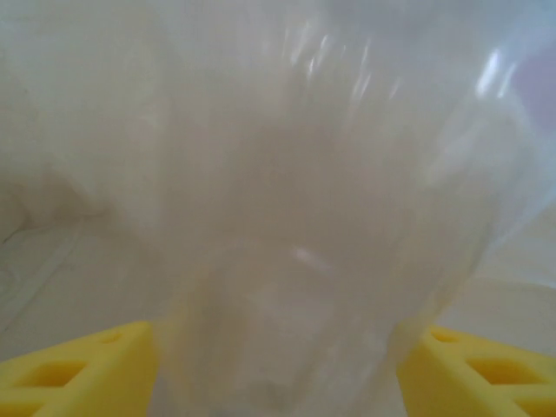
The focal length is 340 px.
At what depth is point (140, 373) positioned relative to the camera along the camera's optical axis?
8.0 centimetres

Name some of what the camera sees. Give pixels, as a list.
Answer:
- clear bottle (287, 261)

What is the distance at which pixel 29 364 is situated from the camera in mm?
67

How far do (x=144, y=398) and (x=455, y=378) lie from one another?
7.1 centimetres

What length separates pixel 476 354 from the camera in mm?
70

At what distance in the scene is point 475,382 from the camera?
6.0 centimetres

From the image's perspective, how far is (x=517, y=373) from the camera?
6.8 centimetres

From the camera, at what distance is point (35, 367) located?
6.7cm

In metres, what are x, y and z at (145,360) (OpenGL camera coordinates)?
(-0.032, -0.038, -0.084)

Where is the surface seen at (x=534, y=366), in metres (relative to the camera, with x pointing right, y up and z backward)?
(0.051, -0.030, -0.066)

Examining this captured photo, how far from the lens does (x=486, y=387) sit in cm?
5.9

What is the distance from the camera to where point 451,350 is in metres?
0.07
